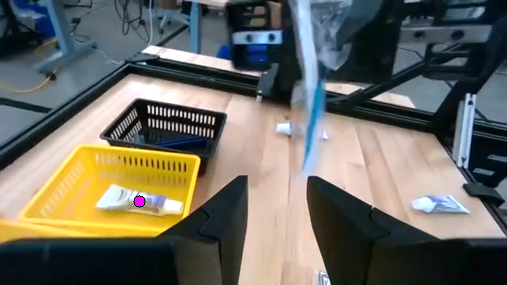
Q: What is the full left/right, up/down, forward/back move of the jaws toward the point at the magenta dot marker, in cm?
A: Left 15.0 cm, down 11.4 cm and forward 16.9 cm.
